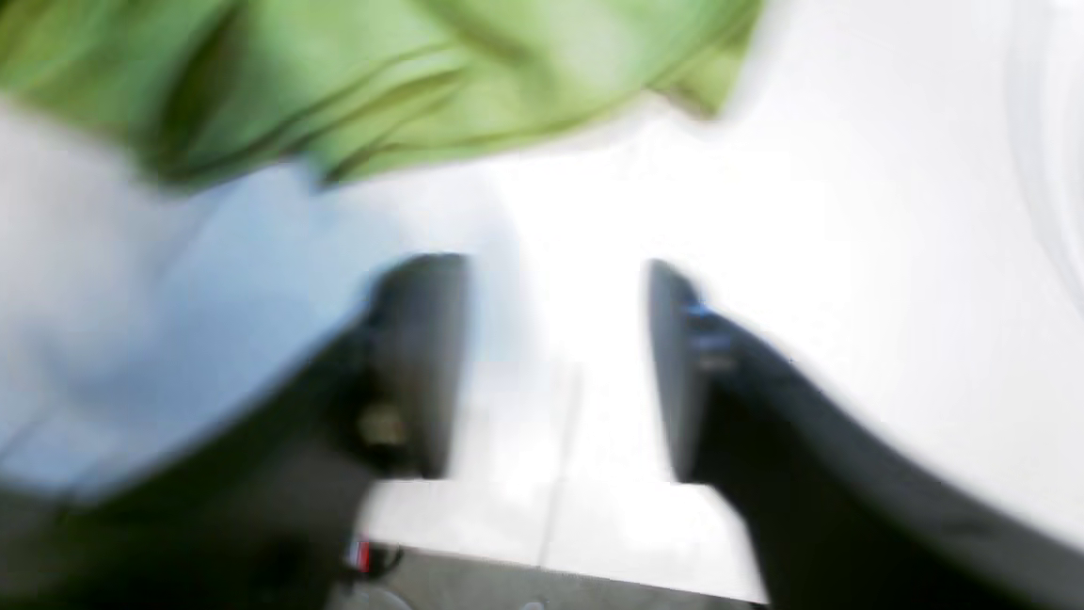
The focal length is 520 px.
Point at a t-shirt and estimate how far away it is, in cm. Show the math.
Pixel: (371, 75)
Endpoints: (4, 94), (728, 94)
Size in pixels = 728 − 4 = 724 px
Actual size ≈ 24.0 cm
Depth = focal length × actual size / size in pixels = 520 × 24.0 / 724 = 17.2 cm
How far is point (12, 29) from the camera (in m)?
0.159
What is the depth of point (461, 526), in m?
0.195
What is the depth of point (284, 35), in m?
0.168
